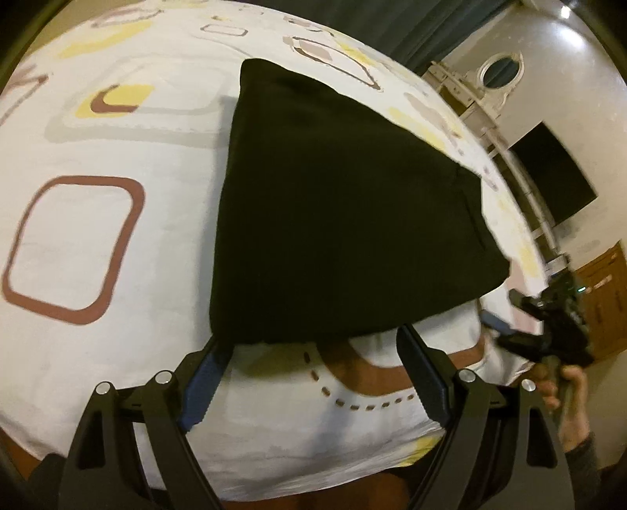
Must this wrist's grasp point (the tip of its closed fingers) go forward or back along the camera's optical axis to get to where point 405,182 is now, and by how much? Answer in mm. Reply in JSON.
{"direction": "forward", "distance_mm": 39}

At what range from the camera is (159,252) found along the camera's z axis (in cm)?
11.2

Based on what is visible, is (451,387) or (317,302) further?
(317,302)

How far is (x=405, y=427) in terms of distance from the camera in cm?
13.4

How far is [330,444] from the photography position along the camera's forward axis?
0.109 meters

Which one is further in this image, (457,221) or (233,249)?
(457,221)

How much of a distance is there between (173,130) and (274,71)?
0.098 meters

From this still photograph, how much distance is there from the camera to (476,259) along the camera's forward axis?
19.1cm

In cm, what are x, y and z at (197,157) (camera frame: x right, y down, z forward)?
(-8.7, -7.9, 14.8)

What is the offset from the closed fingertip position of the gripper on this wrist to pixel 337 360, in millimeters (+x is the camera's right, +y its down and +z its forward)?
(13, 22, 3)

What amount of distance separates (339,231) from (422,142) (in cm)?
16.8

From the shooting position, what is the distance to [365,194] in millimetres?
140

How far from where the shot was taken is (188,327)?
104 mm

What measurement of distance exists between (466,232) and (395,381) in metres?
0.154

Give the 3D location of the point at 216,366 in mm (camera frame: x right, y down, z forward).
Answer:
(-41, 42, 87)

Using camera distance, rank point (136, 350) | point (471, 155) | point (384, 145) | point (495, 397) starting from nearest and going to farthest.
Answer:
1. point (495, 397)
2. point (136, 350)
3. point (384, 145)
4. point (471, 155)

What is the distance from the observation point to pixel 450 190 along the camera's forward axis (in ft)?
0.695

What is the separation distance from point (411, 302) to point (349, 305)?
4.7cm

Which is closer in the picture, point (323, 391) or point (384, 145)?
point (323, 391)

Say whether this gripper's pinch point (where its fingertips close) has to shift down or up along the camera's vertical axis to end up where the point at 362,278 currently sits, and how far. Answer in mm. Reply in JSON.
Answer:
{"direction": "up", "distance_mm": 28}

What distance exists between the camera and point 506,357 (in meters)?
0.238

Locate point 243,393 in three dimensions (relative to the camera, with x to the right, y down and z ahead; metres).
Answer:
(-0.036, 0.064, 0.103)

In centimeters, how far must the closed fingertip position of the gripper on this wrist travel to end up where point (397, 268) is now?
5.9

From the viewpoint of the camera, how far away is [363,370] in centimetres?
13.8

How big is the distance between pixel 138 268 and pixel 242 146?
8.7cm

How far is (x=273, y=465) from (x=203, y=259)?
119mm

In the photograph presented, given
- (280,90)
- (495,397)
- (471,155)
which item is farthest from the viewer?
(471,155)
